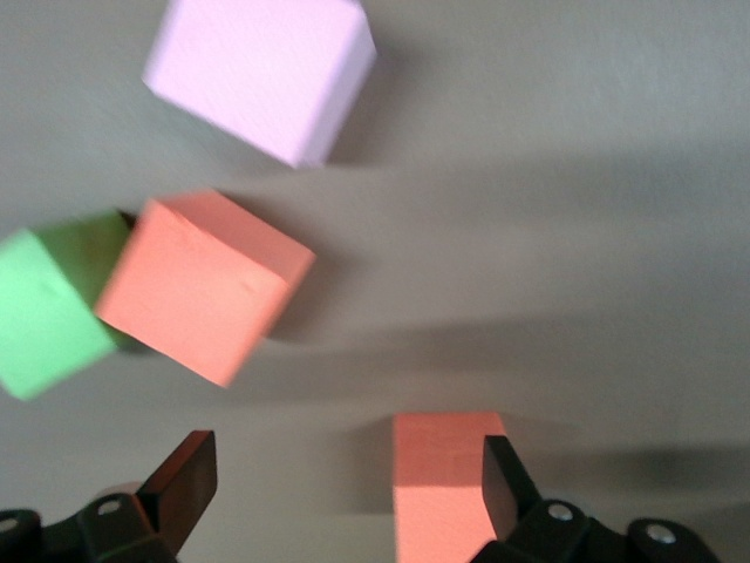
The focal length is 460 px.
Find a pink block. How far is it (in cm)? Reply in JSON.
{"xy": [204, 278], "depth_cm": 18.7}
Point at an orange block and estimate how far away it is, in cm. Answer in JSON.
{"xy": [443, 527], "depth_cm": 21.0}
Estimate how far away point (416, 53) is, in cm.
21.2
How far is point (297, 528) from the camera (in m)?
0.294
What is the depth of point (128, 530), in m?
0.095
